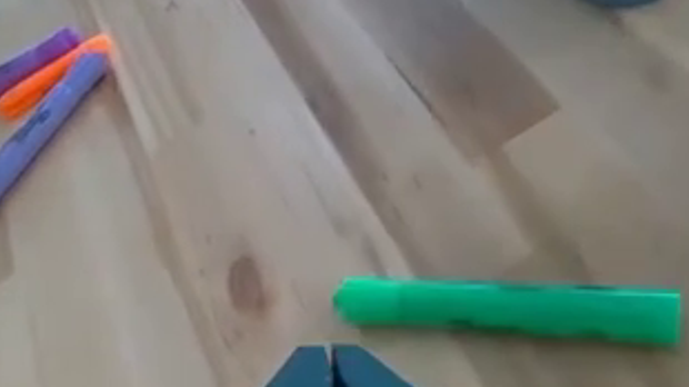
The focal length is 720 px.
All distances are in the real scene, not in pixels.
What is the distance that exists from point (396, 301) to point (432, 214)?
0.048 metres

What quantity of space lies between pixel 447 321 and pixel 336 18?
0.190 metres

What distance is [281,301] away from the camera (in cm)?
30.8

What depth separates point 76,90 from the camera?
1.400 ft

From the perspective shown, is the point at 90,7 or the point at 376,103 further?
the point at 90,7

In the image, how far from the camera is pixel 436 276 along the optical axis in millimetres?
290

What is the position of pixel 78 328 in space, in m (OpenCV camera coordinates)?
(-0.131, 0.066, 0.340)

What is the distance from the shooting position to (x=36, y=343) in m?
0.345

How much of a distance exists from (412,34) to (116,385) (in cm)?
21.9

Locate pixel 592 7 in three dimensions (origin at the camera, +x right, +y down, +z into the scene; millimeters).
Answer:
(106, -80, 333)

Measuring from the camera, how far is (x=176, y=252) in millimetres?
343

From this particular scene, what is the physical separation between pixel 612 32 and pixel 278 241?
168mm

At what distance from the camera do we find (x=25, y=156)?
41.3cm

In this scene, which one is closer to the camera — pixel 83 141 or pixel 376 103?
pixel 376 103

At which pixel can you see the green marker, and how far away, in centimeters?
(507, 312), 25.9 centimeters

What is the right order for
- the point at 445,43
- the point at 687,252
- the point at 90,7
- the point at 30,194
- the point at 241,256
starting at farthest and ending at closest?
1. the point at 90,7
2. the point at 30,194
3. the point at 445,43
4. the point at 241,256
5. the point at 687,252

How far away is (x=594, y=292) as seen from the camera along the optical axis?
25.1 centimetres

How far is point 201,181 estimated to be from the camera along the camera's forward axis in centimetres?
36.3
